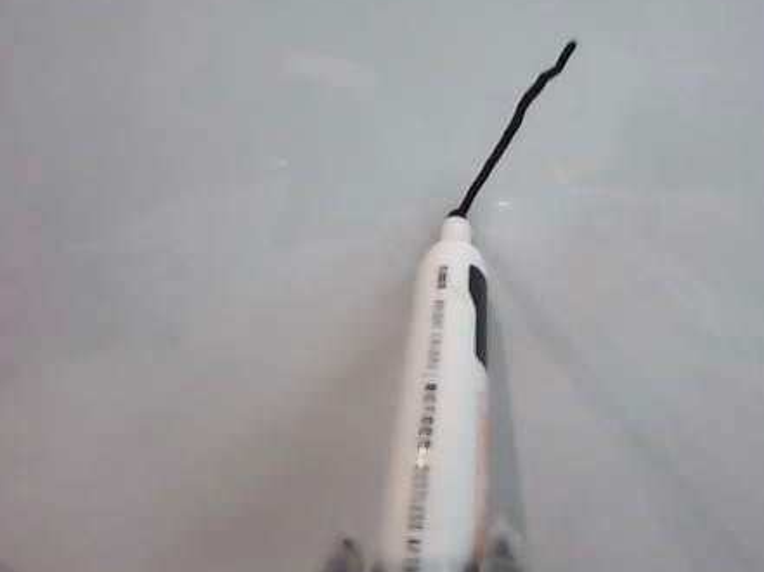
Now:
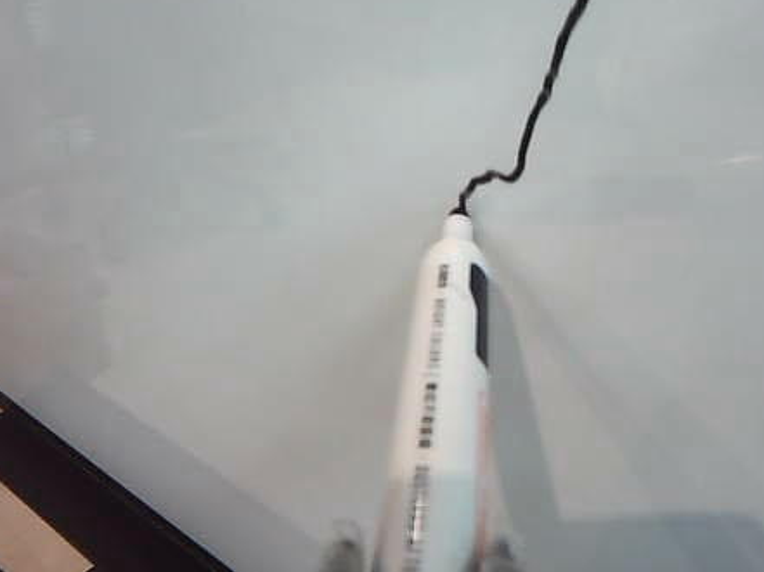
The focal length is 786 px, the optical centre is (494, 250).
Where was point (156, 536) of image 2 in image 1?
out of view
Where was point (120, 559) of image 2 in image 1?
out of view
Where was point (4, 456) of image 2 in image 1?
out of view
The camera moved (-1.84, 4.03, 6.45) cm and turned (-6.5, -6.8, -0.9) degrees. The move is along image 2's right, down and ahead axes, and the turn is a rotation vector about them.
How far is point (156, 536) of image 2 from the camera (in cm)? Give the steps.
Same point in image 1: out of view, so can't triangulate
Depth by eye ≈ 42.9 cm
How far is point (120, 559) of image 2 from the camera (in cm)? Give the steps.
Same point in image 1: out of view, so can't triangulate
Depth by eye ≈ 41.8 cm
